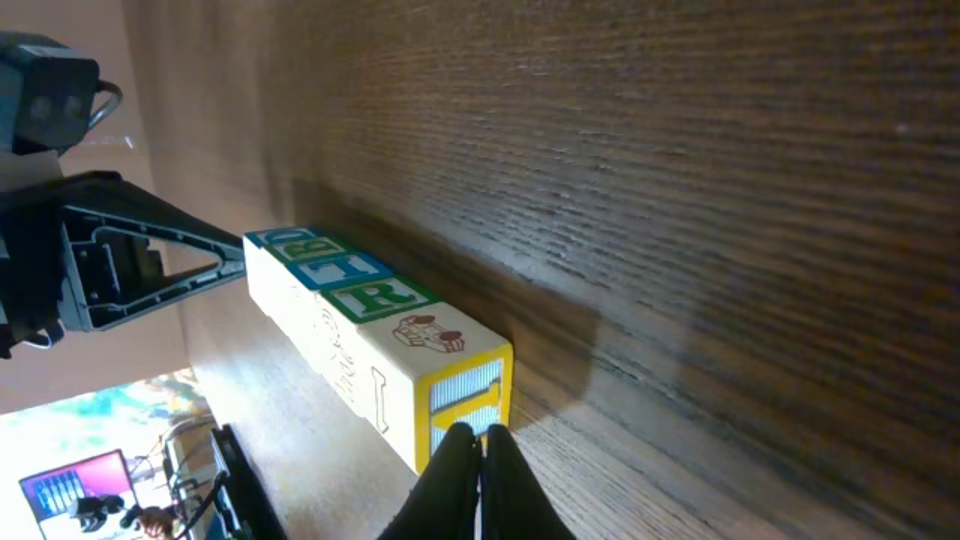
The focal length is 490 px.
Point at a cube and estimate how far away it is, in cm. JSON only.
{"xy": [414, 365], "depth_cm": 11.4}
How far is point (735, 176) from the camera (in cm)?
7.6
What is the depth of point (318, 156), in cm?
21.1
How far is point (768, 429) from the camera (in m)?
0.079
